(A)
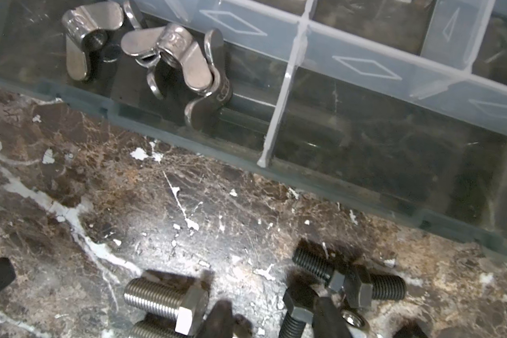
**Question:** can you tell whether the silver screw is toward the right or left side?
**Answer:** left

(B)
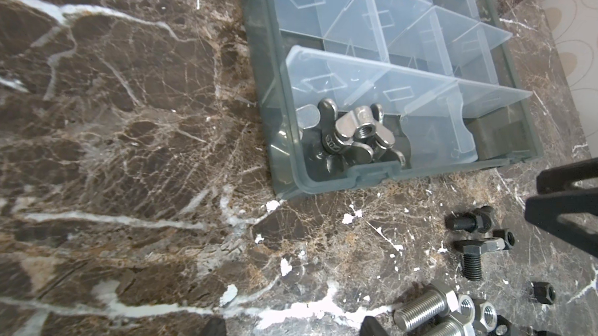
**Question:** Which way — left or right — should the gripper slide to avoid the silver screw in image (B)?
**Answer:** left

